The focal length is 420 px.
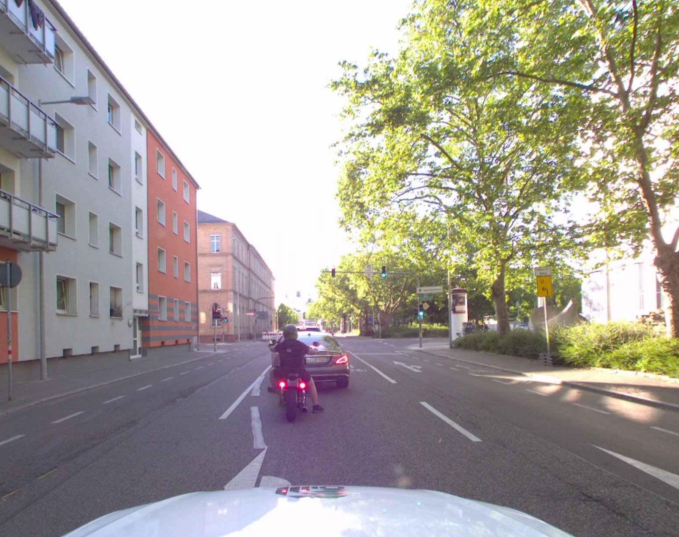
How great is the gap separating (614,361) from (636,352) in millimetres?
750

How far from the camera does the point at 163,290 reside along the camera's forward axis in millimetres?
23849

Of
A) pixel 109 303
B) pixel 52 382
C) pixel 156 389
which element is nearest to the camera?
pixel 156 389

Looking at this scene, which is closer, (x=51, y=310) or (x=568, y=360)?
(x=51, y=310)

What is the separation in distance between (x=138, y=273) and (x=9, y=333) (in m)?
10.2

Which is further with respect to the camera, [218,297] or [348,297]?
[348,297]

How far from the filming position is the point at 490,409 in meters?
7.73

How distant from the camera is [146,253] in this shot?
2168 cm

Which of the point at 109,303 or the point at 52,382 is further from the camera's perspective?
the point at 109,303

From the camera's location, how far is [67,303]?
14557 millimetres

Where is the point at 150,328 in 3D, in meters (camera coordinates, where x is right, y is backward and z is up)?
(-10.08, -21.41, -3.15)

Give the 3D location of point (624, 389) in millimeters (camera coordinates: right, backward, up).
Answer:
(6413, -9908, -2744)

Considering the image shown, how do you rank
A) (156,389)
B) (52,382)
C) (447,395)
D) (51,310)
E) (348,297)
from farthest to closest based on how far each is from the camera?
(348,297) → (51,310) → (52,382) → (156,389) → (447,395)

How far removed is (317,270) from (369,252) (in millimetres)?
22645

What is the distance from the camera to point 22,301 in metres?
11.7

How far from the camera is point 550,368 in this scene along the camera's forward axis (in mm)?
14353

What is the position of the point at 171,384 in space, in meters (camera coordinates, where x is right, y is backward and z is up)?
(-4.97, -11.70, -3.35)

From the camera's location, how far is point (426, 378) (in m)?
12.6

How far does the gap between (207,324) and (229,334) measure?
2780 mm

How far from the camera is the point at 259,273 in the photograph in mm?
71148

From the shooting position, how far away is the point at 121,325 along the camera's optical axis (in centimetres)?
1802

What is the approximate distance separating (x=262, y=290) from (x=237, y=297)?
23439 mm

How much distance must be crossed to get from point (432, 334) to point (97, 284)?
41.8 m
